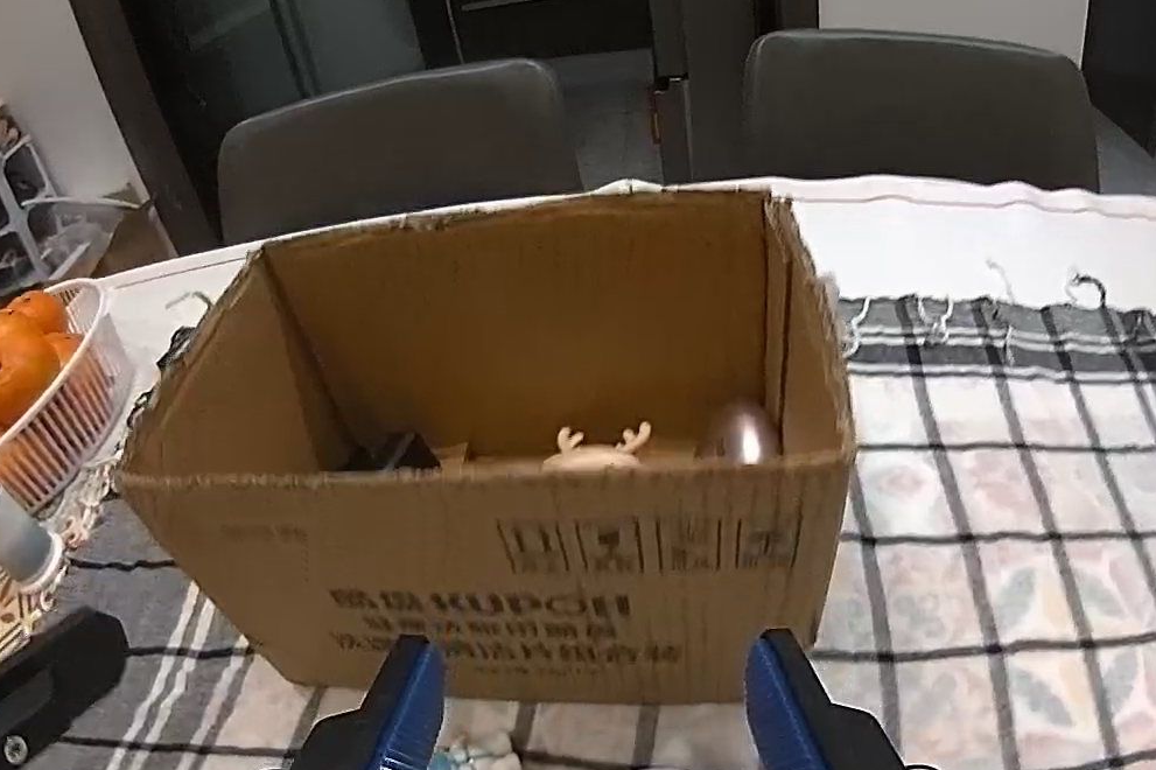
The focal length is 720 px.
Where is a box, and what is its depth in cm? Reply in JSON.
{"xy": [480, 333], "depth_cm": 32.6}
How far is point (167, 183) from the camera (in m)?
1.489
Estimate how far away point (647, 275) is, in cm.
29.7
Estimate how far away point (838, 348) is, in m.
0.195
